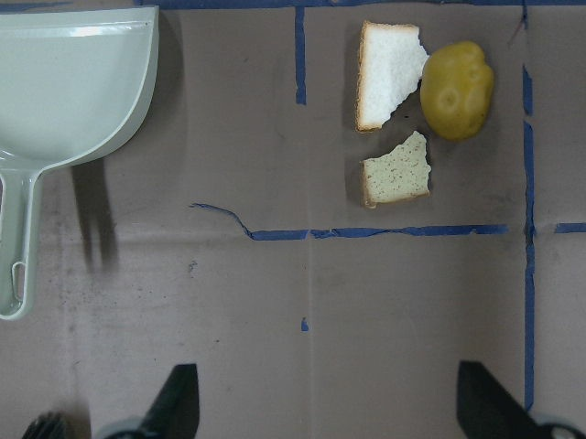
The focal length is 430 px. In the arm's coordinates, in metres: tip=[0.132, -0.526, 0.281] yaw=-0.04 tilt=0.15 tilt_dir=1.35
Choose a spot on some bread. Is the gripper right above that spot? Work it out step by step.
Bread: pixel (391, 55)
Spot straight below the gripper: (300, 284)
Error right in the picture ≈ 0.093 m
Error up in the picture ≈ 0.228 m
Picture right, in the arm's axes = (cos(yaw), sin(yaw)) = (cos(-0.04), sin(-0.04)) = (0.999, -0.040)
Picture up, in the arm's axes = (-sin(yaw), cos(yaw)) = (0.040, 0.999)
Move = error right × picture right + error up × picture up = 0.093 × (0.999, -0.040) + 0.228 × (0.040, 0.999) = (0.102, 0.224) m
Target = tip + move = (0.132, -0.526) + (0.102, 0.224) = (0.234, -0.302) m
Distance to move = √(0.102² + 0.224²) = 0.246 m
Lined up (within 0.02 m)? 0.246 ≥ 0.02, so no
